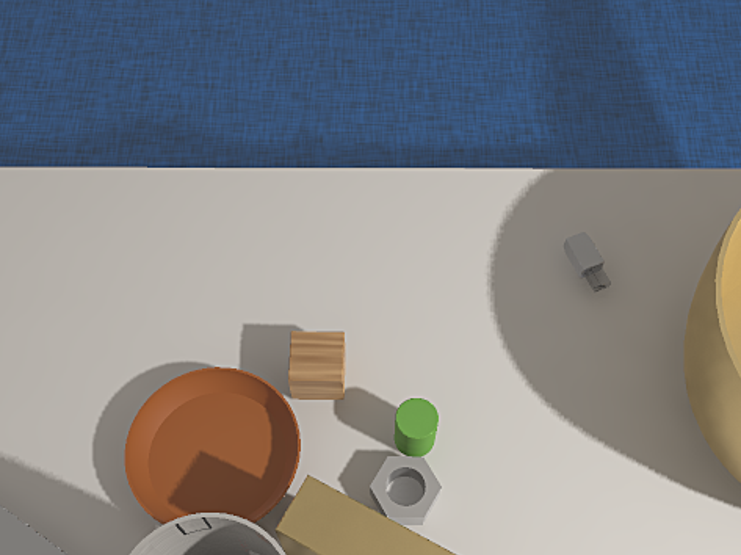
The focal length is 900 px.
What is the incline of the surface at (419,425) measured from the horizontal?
0 degrees.
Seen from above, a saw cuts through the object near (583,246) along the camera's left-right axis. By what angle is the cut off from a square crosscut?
22 degrees.
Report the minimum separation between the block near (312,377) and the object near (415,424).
4.0 cm.
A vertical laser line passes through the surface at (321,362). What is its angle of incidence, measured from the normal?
0 degrees.
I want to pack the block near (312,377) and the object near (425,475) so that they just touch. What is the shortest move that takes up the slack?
5.3 cm.
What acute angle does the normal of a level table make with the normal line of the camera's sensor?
29 degrees.
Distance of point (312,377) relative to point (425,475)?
9.4 cm.
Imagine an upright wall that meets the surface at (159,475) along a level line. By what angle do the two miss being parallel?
89 degrees.
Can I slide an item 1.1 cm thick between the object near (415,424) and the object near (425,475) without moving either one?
Nope.
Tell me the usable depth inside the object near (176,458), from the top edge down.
1.8 cm.
